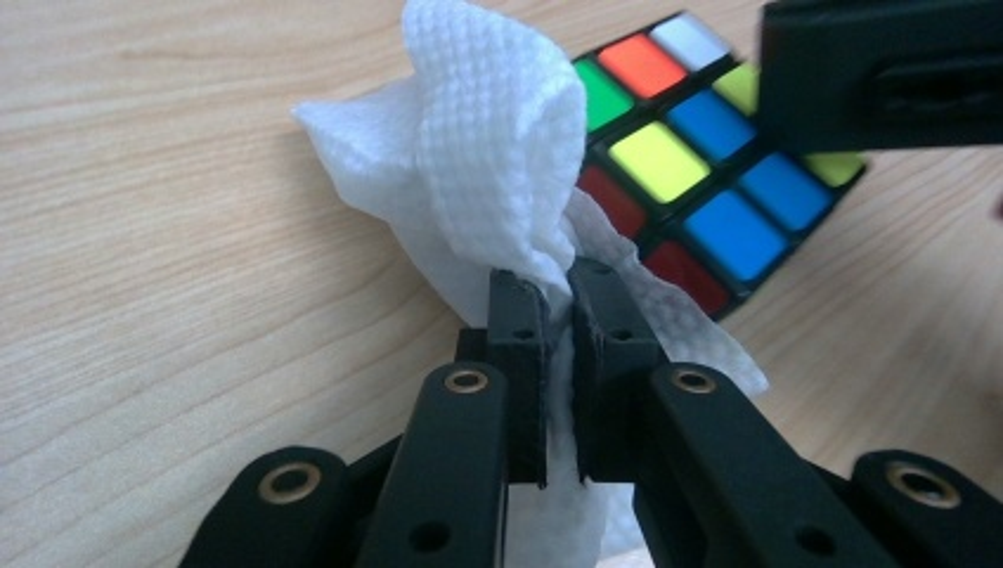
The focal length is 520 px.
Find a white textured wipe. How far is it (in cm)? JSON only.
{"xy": [493, 152], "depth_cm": 7.0}
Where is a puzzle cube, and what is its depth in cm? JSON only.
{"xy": [696, 178], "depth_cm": 9.2}
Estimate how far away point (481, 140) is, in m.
0.07
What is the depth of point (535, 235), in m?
0.08
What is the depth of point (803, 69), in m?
0.09
